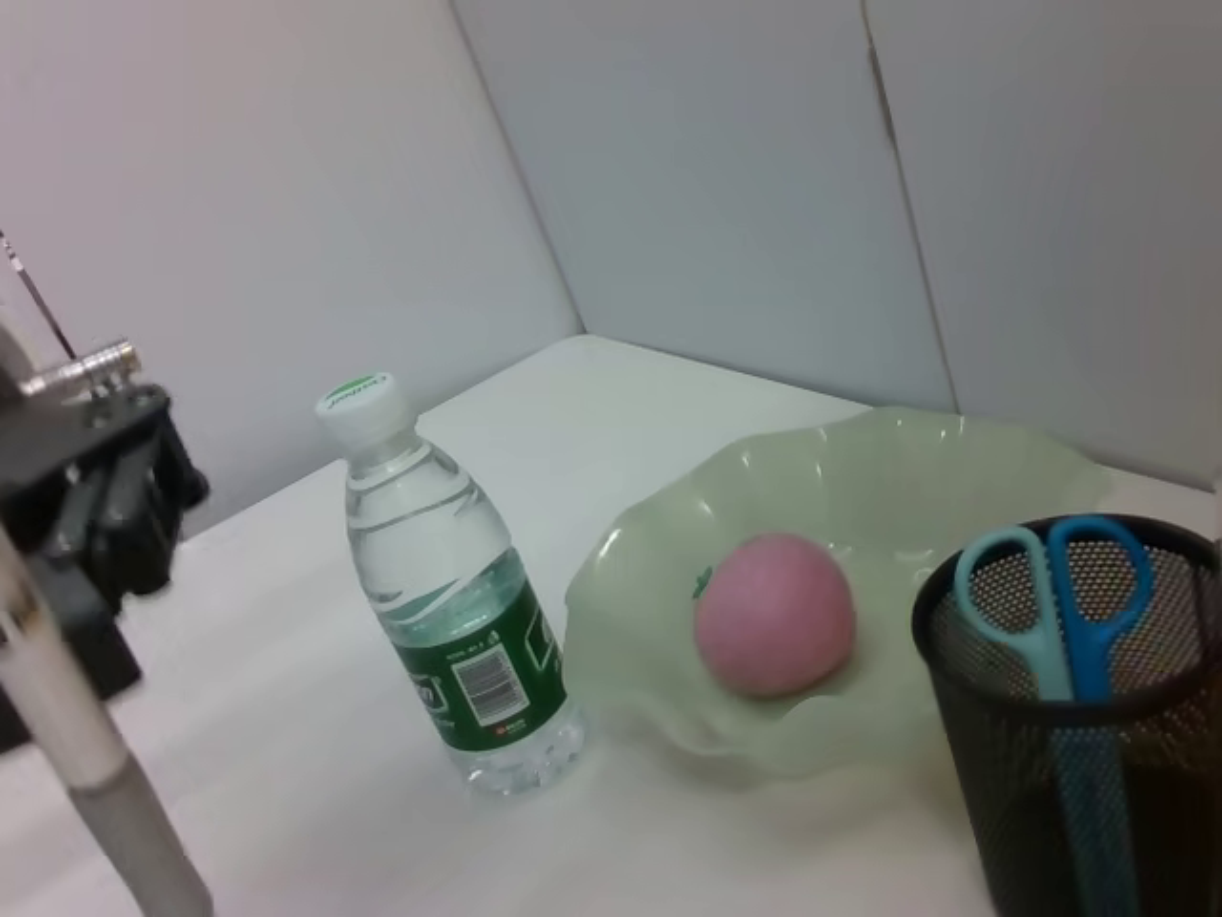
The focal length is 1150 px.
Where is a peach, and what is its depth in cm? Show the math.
Position in the image: (770, 614)
Edge pixels: (775, 533), (775, 698)
Size in pixels = 698 - 533 = 165 px
Actual size ~ 6.5 cm
Depth = focal length * actual size / size in pixels = 1150 * 6.5 / 165 = 45.3 cm
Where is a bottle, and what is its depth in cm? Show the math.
Position in the image: (449, 614)
Edge pixels: (347, 382), (547, 782)
Size in pixels = sqrt((547 - 347)**2 + (782 - 382)**2) = 447 px
Actual size ~ 18.1 cm
Depth = focal length * actual size / size in pixels = 1150 * 18.1 / 447 = 46.6 cm
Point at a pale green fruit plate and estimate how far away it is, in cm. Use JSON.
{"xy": [917, 478], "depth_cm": 52.2}
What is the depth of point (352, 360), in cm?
89.0
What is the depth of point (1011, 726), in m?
0.29
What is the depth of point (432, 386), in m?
0.92
